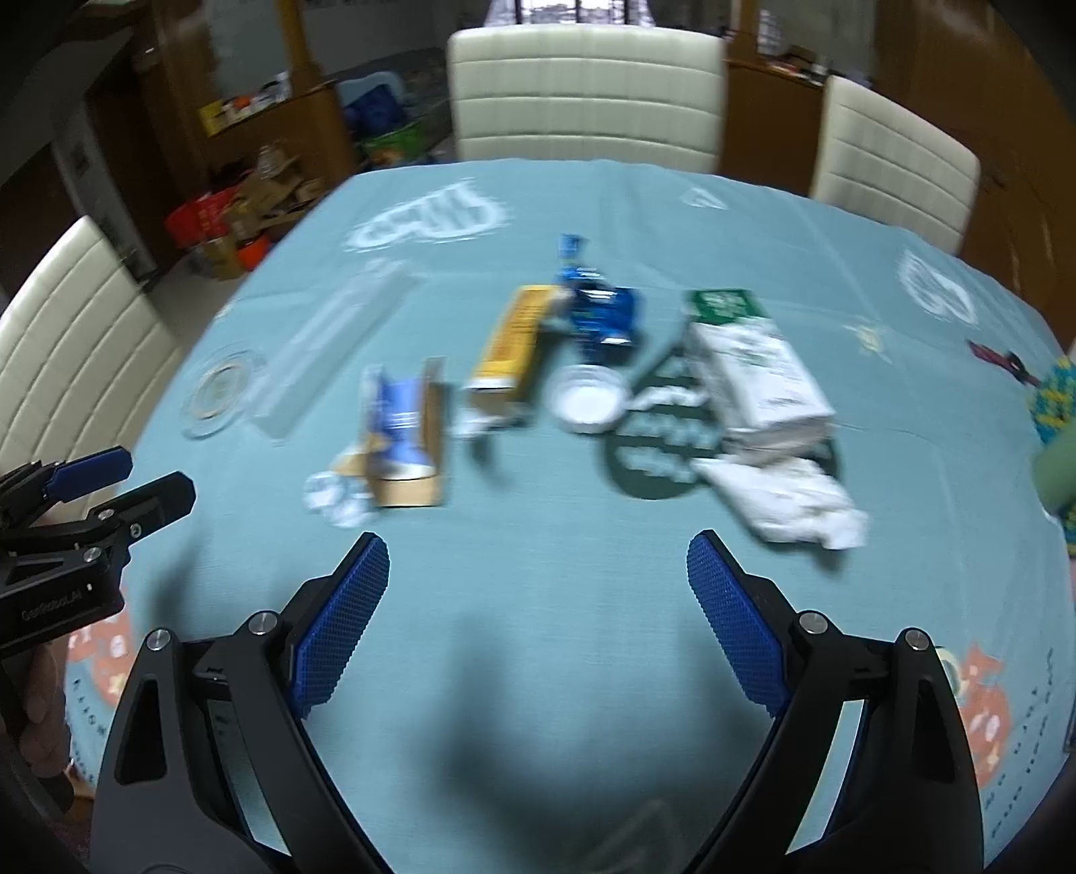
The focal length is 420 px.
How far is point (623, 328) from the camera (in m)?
0.235
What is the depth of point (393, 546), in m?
0.191
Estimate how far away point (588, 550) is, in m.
0.185
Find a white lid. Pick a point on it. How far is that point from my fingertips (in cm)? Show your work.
Where the fingertips would meet: at (540, 545), depth ~ 12.9 cm
White lid: at (584, 396), depth ~ 23.0 cm
Forward = object depth - fingertip depth = 23.0 - 12.9 = 10.1 cm
Right of the fingertips ~ 2.6 cm
Down from the fingertips ~ -5.6 cm
Distance = sqrt(forward**2 + right**2 + down**2) = sqrt(10.1**2 + 2.6**2 + (-5.6)**2) = 11.8 cm
